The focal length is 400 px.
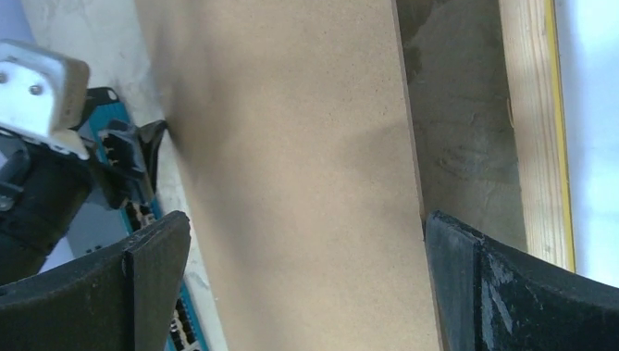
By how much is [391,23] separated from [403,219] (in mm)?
79

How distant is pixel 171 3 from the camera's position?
300 millimetres

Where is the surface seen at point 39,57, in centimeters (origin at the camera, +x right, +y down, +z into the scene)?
(-14.6, -6.4, 21.6)

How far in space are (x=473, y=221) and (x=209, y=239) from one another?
24.0cm

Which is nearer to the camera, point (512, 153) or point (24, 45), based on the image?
point (512, 153)

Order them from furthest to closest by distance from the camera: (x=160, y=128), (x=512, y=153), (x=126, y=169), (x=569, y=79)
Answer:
1. (x=160, y=128)
2. (x=126, y=169)
3. (x=512, y=153)
4. (x=569, y=79)

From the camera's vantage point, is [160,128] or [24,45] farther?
[160,128]

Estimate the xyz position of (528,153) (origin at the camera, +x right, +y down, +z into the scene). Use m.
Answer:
(0.094, -0.009, 0.170)

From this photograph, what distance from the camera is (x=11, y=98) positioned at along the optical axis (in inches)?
8.56

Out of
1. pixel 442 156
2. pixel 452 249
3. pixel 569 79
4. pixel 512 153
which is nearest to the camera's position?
pixel 452 249

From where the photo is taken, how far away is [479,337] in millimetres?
101

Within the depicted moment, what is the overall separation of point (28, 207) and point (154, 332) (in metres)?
0.202

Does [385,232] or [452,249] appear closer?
[452,249]

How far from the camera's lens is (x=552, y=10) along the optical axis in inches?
5.87

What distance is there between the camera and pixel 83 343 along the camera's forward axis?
79 millimetres

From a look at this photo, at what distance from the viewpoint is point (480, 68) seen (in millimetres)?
174

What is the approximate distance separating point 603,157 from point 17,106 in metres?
0.283

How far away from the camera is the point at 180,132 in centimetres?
35.2

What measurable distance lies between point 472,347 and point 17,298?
0.341 ft

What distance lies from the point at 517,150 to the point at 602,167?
0.103 feet

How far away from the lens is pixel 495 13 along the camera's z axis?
16.4 centimetres

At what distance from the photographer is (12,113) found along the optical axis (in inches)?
8.64

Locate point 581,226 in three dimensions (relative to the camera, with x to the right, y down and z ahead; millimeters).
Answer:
(112, 21, 164)
